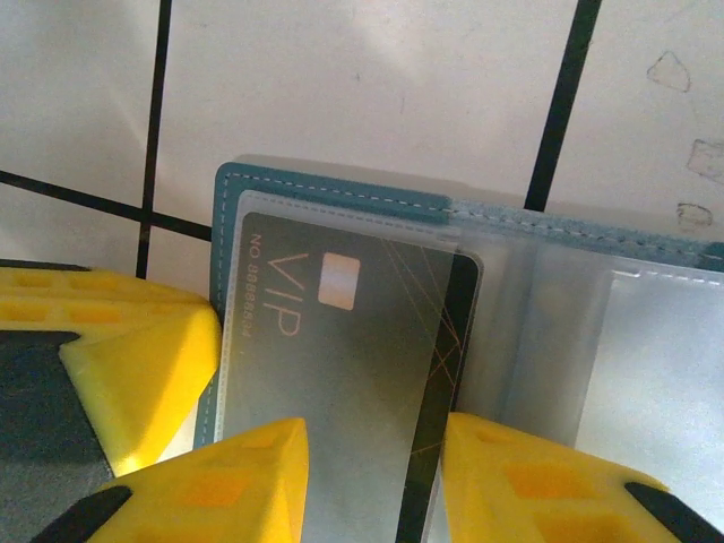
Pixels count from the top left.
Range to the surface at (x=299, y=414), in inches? ~4.2 in.
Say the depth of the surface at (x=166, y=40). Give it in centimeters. ~11.5 cm.
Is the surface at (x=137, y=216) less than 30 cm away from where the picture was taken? Yes.
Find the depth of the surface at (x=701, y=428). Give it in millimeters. ~76 mm.
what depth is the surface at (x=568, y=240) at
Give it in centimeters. ~8.1 cm.
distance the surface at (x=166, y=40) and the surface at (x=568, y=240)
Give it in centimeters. ~10.9 cm.
